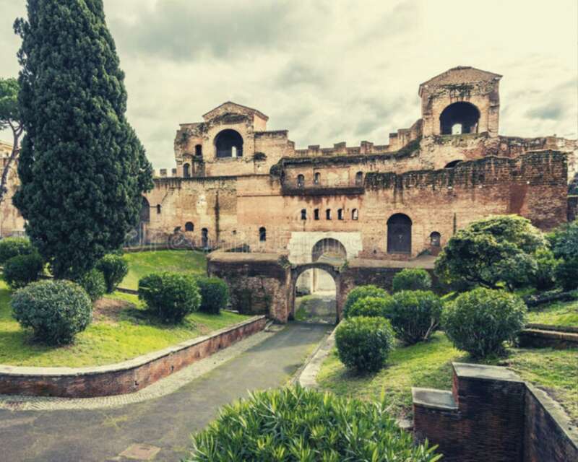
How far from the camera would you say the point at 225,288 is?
1745cm

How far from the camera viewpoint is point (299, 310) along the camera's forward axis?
960 inches

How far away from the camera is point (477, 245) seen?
37.4ft

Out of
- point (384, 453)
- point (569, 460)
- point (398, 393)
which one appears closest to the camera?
point (384, 453)

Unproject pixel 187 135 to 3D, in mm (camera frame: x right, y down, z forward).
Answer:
(-10050, -9478, 34625)

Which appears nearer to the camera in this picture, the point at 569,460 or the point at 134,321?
the point at 569,460

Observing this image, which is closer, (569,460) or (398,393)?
(569,460)

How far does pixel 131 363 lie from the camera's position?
9.39 meters

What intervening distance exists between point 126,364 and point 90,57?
33.2ft

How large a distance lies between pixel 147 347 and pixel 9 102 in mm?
18260

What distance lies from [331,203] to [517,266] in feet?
50.9

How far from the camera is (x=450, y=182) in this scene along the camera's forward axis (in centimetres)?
2227

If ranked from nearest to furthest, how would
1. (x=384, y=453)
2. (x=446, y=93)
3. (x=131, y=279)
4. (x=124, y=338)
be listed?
(x=384, y=453) → (x=124, y=338) → (x=131, y=279) → (x=446, y=93)

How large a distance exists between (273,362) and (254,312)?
27.4 feet

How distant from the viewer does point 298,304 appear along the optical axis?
84.4 feet

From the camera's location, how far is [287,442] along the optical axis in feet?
12.0

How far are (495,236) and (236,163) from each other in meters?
25.0

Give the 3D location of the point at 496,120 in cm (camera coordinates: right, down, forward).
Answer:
(1475, -787, 2483)

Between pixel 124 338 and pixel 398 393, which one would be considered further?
pixel 124 338

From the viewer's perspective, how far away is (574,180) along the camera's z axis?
102ft

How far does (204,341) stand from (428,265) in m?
12.5

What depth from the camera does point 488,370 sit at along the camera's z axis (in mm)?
5930

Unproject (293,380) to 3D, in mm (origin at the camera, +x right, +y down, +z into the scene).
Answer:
(143, 4533, 10625)
